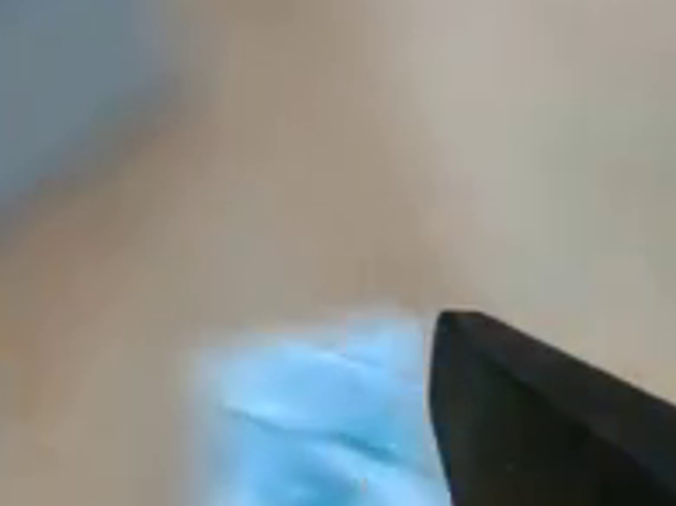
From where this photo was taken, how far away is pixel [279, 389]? 327 millimeters.
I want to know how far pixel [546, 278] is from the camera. 356 millimeters.
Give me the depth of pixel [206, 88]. 477 millimeters.
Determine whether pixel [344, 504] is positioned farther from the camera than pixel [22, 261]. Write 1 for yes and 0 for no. 0
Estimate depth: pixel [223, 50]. 491 millimeters.
